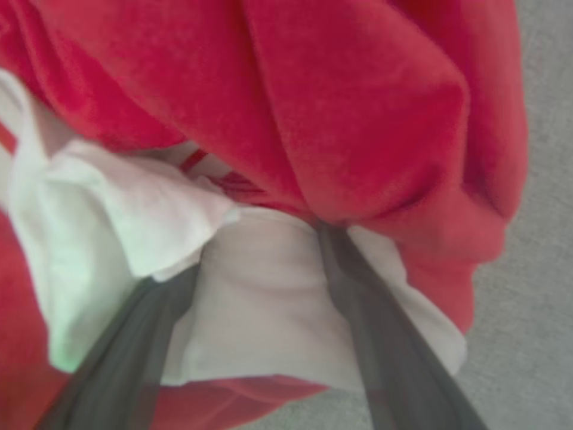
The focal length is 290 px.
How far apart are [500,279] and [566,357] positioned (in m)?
0.049

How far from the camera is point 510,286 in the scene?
0.108 m

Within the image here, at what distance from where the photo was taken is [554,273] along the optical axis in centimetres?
10.8

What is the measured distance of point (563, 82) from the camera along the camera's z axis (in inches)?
3.73

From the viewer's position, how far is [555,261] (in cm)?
10.7

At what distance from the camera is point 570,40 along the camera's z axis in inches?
3.64

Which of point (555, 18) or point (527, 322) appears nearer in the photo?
point (555, 18)

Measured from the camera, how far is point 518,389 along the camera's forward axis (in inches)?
4.65

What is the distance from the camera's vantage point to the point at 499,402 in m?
0.119

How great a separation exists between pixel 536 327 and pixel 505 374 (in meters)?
0.022

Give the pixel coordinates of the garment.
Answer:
[357,119]

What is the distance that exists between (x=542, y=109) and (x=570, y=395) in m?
0.118

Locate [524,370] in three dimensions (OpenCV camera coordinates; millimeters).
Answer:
(94, 61, 116)

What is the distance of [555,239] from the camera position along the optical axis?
4.13 inches

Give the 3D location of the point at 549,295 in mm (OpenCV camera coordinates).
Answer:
(97, 30, 109)
